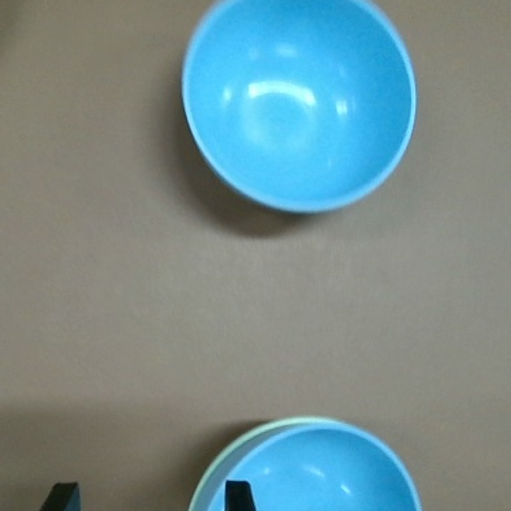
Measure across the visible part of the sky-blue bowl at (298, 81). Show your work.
Actual span ≈ 13.2 cm
Edge pixels: (183, 94), (416, 94)
Span in the image = 416 - 183 = 233 px
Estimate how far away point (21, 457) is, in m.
0.33
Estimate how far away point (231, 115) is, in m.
0.33
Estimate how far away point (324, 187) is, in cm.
32.0
